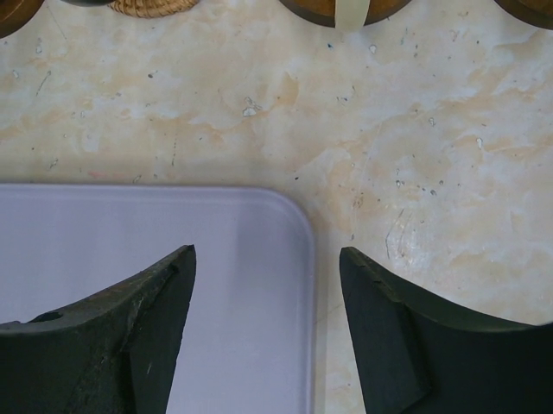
- Is point (x=541, y=301) further back in the scene than point (x=21, y=159)?
- No
- Between point (x=206, y=203) and point (x=541, y=301), how far is it?
- Around 20.6 centimetres, point to point.
- Let me know the depth of point (x=108, y=233).
- Somewhere near 22.1 centimetres.
- Could you estimate how far point (x=490, y=293) is from the camera?
- I'd estimate 19.6 centimetres.
- From this vantage point, how far off is point (x=408, y=158)?
- 20.1 centimetres or so.
- How far back from the lens is point (x=76, y=23)?
- The depth is 22.6 centimetres.
